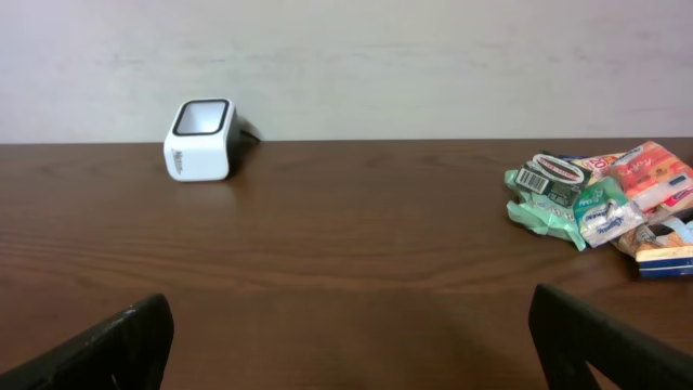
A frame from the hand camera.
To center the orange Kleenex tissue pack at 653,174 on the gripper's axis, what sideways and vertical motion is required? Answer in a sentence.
It's 313 mm to the right and 58 mm down in the gripper's frame.

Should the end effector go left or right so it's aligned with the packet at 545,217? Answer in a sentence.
It's right for the packet at 545,217.

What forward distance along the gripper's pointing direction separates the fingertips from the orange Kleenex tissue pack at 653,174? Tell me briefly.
260 mm in the pointing direction.

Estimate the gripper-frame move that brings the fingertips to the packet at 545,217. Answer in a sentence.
In the tool frame, the offset from the fingertips to the packet at 545,217 is 211 mm to the right, 104 mm down and 254 mm forward.

